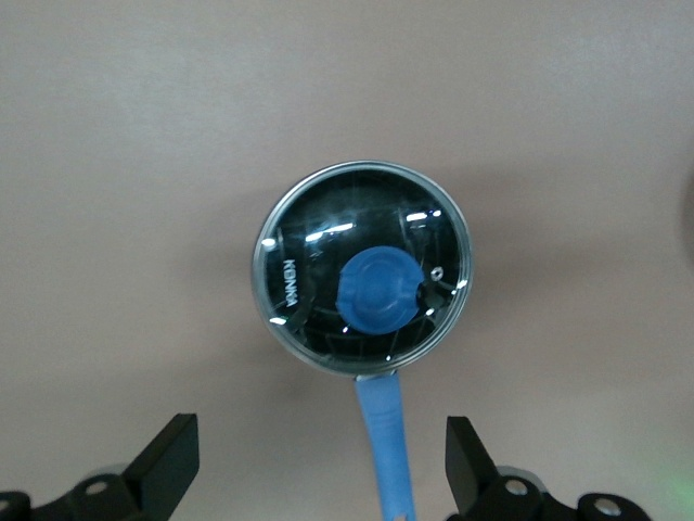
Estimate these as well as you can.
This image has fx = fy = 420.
Moving your eyes downward from the top of the picture, which do you hit first: the handle or the lid?
the lid
Moving your eyes upward from the bottom of the picture, which do you hit first: the handle or the lid?
the handle
